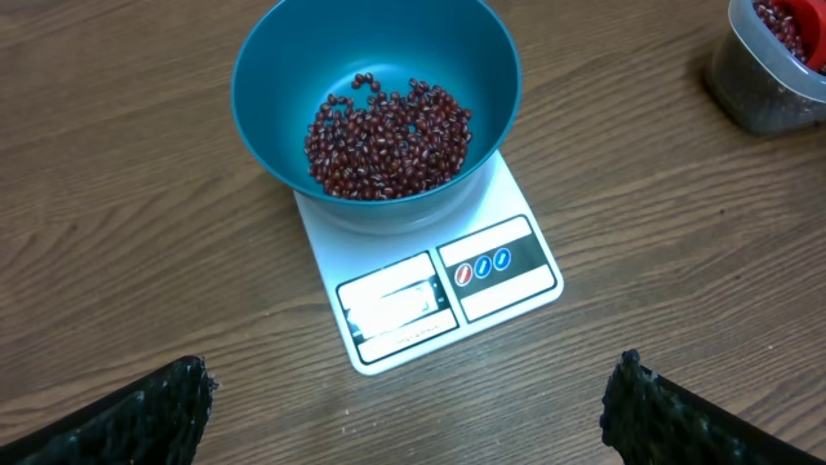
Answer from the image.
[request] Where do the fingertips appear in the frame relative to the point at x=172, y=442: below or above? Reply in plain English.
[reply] In the frame, the fingertips are above the point at x=172, y=442.
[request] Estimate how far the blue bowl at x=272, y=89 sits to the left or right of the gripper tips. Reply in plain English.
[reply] 9.2 cm to the left or so.
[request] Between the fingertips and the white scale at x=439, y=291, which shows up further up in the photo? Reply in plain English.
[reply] In the photo, the white scale at x=439, y=291 appears further up.
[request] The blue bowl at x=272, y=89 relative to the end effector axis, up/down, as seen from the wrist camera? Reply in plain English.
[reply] Roughly 3.6 cm up.
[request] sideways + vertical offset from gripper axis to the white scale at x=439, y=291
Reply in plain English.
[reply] You'd move 1.7 cm to the right and 8.6 cm down.
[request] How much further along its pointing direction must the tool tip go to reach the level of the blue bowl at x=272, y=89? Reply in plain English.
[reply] That'd be 21.5 cm.
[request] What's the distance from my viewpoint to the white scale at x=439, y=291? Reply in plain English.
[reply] It's about 28.1 cm away.
